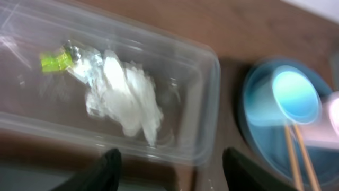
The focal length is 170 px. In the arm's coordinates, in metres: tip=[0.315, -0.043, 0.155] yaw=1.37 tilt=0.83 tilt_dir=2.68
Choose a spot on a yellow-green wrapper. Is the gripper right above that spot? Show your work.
Yellow-green wrapper: pixel (54, 59)
Spot straight below the gripper: (138, 155)
Offset right in the picture: about -0.119 m
Offset up in the picture: about 0.115 m
Picture right, in the arm's axes = (cos(yaw), sin(yaw)) = (cos(1.37), sin(1.37)) = (0.199, 0.980)
Picture up, in the arm's axes = (-sin(yaw), cos(yaw)) = (-0.980, 0.199)
Move = offset right * picture right + offset up * picture up = -0.119 * (0.199, 0.980) + 0.115 * (-0.980, 0.199) = (-0.136, -0.094) m
Goal = tip + move = (0.315, -0.043) + (-0.136, -0.094) = (0.179, -0.137) m
Length of the move = sqrt((-0.136)^2 + (-0.094)^2) = 0.165 m
Lined up (within 0.02 m)? 0.165 >= 0.02, so no
